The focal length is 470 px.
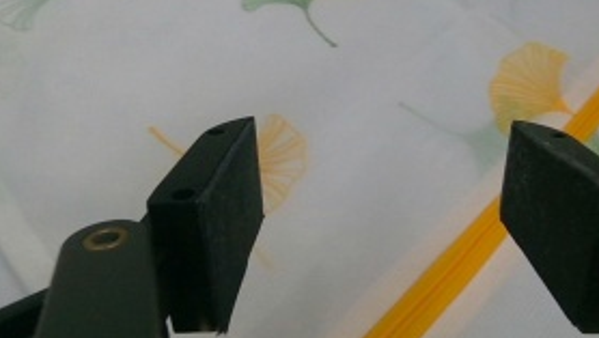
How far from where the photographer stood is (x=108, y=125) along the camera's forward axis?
190 millimetres

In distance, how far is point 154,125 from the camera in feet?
0.619

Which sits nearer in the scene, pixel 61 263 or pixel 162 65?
pixel 61 263

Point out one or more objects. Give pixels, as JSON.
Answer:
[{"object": "zipper", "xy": [494, 224]}]

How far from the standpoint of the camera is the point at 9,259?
16.5 cm

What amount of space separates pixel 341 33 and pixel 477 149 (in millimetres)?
80

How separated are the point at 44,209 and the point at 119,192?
2.6cm

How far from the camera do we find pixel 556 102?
0.605 feet

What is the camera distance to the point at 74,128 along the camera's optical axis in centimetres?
19.0

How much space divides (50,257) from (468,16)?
7.74 inches

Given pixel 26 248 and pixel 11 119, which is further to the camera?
pixel 11 119

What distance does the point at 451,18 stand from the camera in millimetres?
211

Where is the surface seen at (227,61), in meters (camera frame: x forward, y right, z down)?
(0.203, -0.030, -0.046)

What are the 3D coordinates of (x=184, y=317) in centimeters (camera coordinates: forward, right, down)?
(8.2, -1.9, 2.5)

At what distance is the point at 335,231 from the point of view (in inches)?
6.28

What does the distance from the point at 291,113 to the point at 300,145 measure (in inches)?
0.62

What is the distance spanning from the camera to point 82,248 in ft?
0.244

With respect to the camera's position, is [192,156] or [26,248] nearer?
[192,156]
